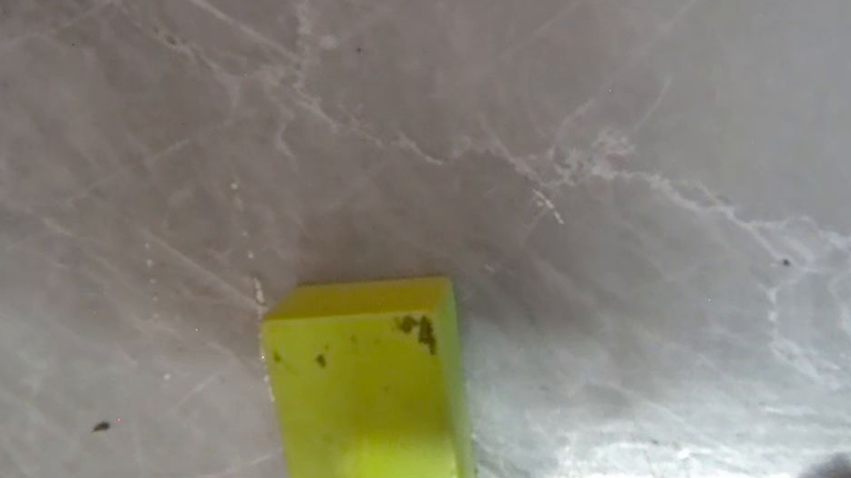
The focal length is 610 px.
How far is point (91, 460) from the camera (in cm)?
12.6
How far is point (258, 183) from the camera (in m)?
0.11
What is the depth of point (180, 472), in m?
0.12
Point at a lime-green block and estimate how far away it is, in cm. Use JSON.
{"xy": [362, 350], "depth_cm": 9.8}
